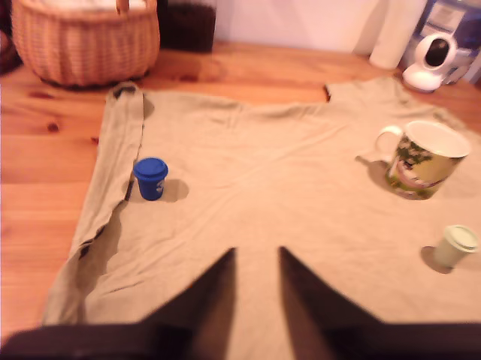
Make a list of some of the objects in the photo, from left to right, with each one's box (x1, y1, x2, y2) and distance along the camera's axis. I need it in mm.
wicker basket: [12, 0, 159, 86], 477 mm
beige cloth: [44, 78, 481, 359], 412 mm
blue container: [133, 158, 168, 201], 356 mm
dark glass jar: [157, 0, 216, 52], 678 mm
white cylinder: [370, 0, 427, 69], 752 mm
floral ceramic mug: [375, 121, 470, 200], 418 mm
white security camera: [403, 33, 458, 92], 713 mm
white cylinder: [434, 226, 478, 268], 355 mm

